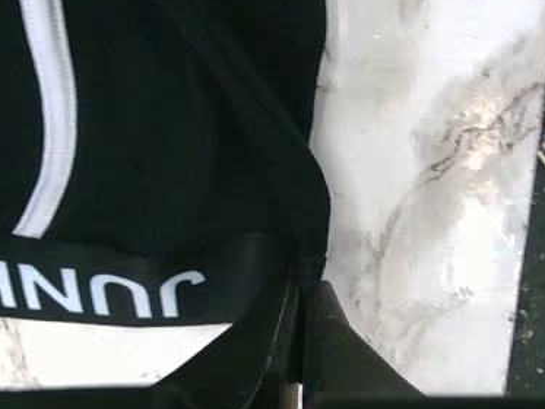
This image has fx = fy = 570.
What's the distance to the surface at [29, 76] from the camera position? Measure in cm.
The camera is 16.6cm from the surface at [29, 76].
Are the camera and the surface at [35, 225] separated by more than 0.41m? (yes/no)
no
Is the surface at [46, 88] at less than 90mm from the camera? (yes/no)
no
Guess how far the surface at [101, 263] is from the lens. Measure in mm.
180mm or so.
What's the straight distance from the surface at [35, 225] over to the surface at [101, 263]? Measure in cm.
~2.2cm
